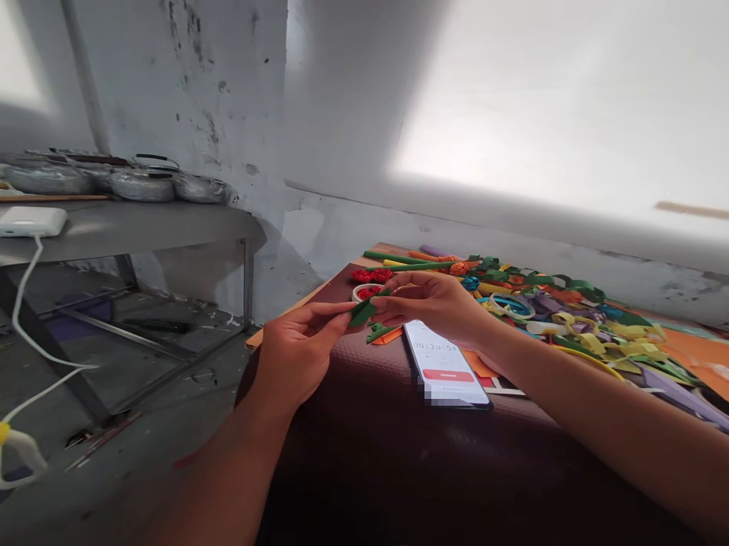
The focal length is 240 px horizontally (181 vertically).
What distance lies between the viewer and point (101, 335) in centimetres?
112.7

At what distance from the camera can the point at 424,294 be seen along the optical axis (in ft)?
0.869

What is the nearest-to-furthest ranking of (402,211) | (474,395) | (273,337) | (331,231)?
(273,337), (474,395), (402,211), (331,231)

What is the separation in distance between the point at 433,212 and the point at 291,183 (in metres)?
0.482

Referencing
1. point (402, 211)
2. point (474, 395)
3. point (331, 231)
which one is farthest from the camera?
point (331, 231)

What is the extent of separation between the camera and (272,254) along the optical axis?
1003 mm

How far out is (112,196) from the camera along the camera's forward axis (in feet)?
2.301

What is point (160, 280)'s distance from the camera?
1.364 meters

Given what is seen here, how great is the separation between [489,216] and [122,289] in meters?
1.989

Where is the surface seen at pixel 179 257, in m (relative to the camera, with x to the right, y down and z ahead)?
(-0.908, -0.103, 1.205)

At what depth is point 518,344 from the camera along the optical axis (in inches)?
8.29

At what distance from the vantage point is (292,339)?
216 millimetres

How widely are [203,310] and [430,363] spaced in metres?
1.466

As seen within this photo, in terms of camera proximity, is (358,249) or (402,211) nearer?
(402,211)

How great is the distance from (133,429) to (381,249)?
1130 mm

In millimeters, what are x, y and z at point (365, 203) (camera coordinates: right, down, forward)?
(3, -295, 765)

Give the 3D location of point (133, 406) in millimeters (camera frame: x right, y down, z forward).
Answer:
(-813, 626, 872)

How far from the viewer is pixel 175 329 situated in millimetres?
1211

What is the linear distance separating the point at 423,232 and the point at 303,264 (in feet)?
1.645

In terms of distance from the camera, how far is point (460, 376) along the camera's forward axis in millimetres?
278

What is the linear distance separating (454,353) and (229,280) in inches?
46.25
